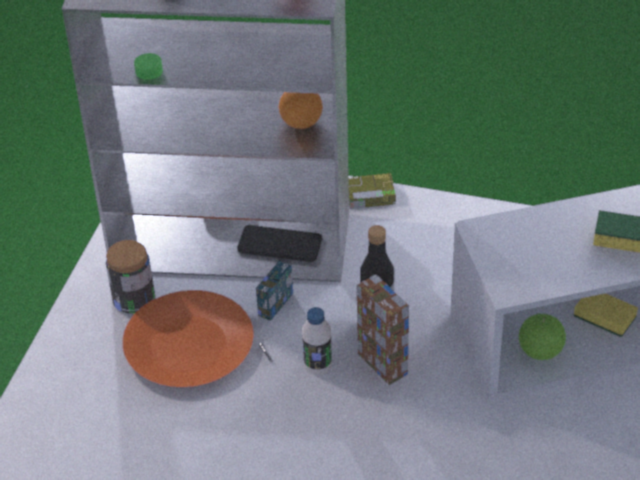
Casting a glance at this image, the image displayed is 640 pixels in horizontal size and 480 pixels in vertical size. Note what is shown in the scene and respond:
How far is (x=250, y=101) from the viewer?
2606 mm

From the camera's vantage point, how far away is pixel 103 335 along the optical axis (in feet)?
8.562

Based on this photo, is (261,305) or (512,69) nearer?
(261,305)

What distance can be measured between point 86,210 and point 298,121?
1.652 metres

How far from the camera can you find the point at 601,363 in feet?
8.230

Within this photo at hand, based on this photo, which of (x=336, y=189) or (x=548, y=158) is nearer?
(x=336, y=189)

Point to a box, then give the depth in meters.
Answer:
(371, 191), 2.830 meters

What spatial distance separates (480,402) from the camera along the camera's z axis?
2472mm

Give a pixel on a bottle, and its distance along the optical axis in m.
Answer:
[317,342], 2.468 m

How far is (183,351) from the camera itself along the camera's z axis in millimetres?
2571

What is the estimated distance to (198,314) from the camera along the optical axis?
2633mm

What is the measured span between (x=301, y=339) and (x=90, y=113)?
1.783ft

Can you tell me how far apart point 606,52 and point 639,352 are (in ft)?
7.029

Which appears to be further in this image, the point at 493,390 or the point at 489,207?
the point at 489,207

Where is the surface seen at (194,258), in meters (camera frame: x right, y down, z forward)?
(-0.237, 0.035, 2.739)

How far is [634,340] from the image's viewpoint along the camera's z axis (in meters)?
2.545

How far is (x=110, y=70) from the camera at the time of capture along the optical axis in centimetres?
244.1

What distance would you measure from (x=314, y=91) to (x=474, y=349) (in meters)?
0.525

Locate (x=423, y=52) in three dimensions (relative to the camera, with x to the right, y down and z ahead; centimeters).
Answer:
(32.2, -58.4, 452.1)
